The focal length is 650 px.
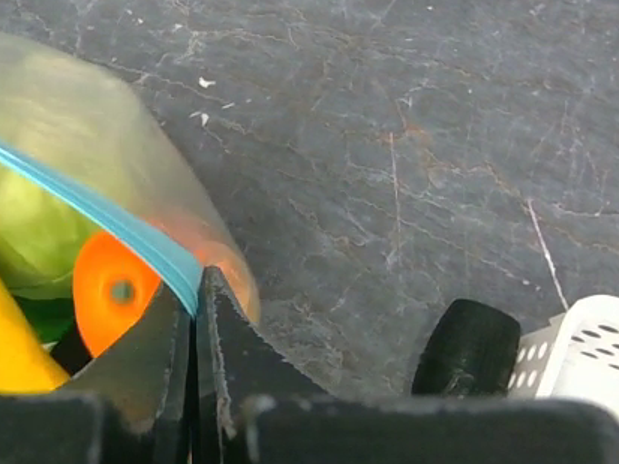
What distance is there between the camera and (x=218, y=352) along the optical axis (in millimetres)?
92

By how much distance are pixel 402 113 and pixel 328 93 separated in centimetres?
4.7

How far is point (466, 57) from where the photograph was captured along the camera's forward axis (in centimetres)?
42.8

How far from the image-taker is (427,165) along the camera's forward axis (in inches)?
16.12

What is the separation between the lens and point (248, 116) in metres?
0.409

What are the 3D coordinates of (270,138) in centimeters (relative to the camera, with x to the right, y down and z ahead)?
(-2.5, -5.9, 40.6)

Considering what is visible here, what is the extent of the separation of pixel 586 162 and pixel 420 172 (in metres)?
0.098

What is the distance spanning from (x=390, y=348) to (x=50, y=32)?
11.80 inches

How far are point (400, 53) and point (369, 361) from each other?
0.641 ft

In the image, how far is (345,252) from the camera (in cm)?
39.3

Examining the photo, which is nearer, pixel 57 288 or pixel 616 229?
pixel 57 288

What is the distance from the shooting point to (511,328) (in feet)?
1.158

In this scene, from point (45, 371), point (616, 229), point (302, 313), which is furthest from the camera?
point (616, 229)

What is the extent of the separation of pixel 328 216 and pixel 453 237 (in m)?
0.073

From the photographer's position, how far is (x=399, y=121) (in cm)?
41.4

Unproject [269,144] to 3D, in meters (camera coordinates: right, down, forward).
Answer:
(-0.026, -0.055, 0.406)

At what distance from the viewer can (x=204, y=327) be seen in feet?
0.340

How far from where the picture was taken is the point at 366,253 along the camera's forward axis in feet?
1.293

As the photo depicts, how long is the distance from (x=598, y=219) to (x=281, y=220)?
0.606 ft

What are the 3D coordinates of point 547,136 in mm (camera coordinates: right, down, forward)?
(142, -58, 419)

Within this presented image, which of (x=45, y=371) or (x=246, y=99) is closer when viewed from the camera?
(x=45, y=371)

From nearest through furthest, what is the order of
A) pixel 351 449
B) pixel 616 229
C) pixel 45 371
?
pixel 351 449, pixel 45 371, pixel 616 229

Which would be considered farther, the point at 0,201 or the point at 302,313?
the point at 302,313
